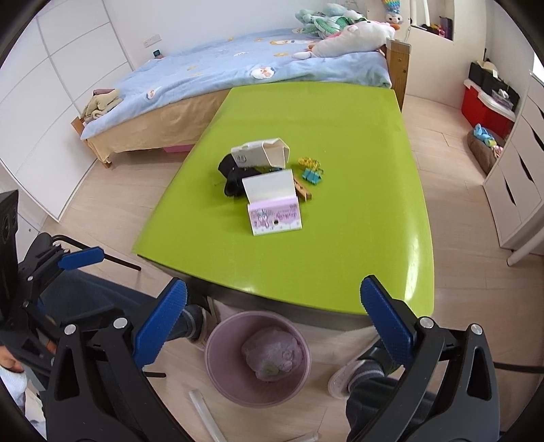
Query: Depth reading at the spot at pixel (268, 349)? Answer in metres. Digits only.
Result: 0.49
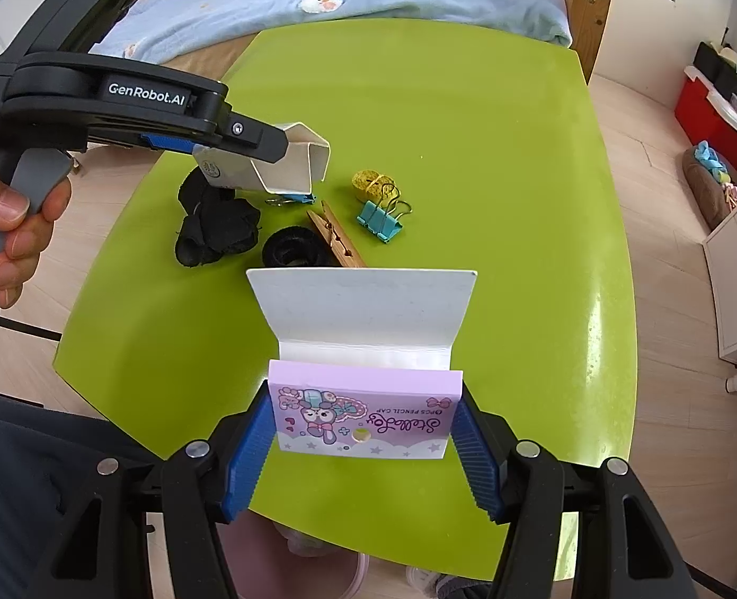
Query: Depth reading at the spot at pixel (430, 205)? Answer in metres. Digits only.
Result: 0.20
